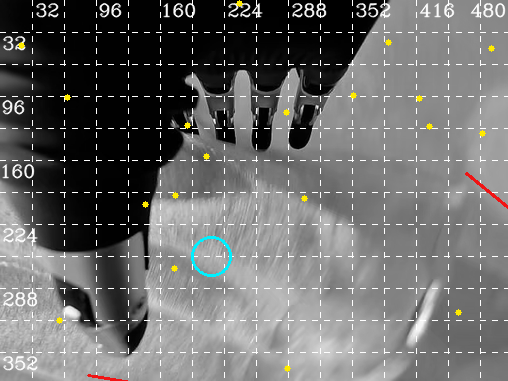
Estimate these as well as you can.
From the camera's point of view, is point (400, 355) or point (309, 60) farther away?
point (400, 355)
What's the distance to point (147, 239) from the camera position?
~7.5 cm
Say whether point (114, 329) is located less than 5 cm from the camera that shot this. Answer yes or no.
no
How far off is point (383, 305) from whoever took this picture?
~21.2 cm
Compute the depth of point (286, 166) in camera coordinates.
~21.4 cm
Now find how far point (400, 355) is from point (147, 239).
~29.4 cm
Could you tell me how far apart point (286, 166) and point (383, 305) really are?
~14.4 cm
